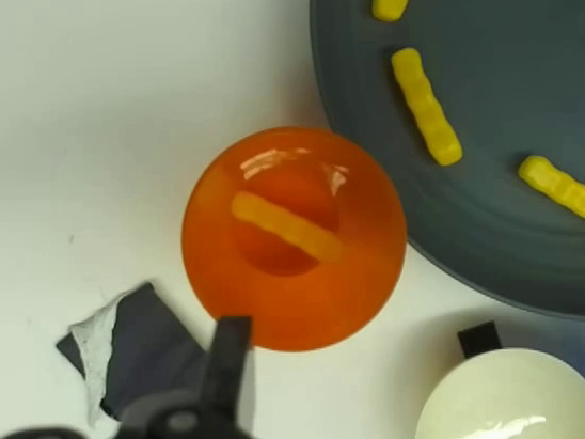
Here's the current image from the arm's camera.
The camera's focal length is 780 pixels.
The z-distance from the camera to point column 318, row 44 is 31.6 cm.
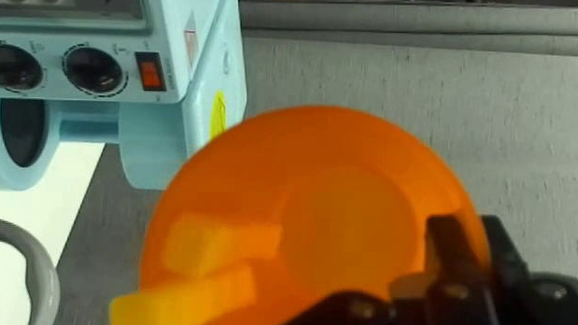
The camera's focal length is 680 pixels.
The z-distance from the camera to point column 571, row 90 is 140.4 cm.
